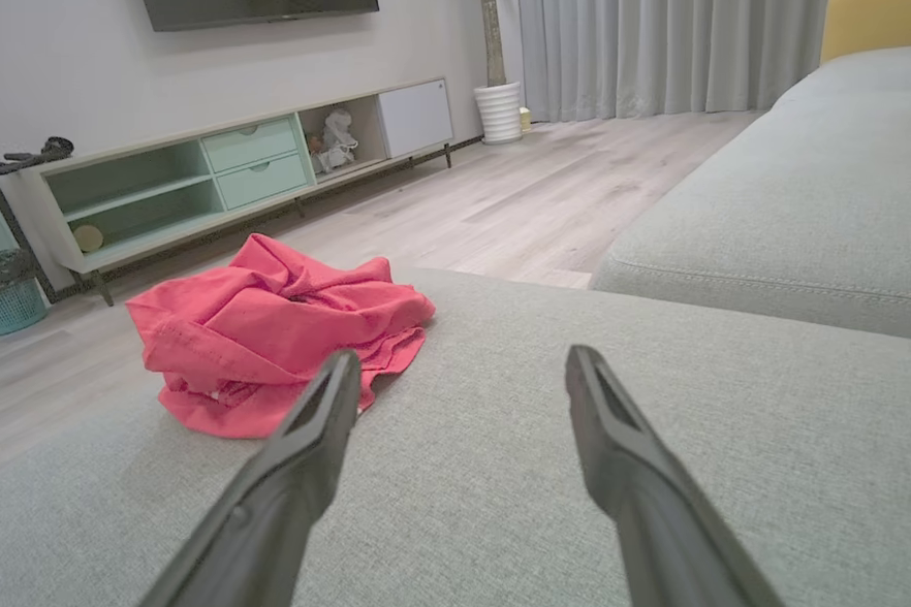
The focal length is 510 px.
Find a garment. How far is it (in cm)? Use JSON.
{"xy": [242, 325], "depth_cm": 33.3}
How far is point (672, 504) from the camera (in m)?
0.070
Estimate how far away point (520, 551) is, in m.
0.221
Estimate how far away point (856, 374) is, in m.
0.291
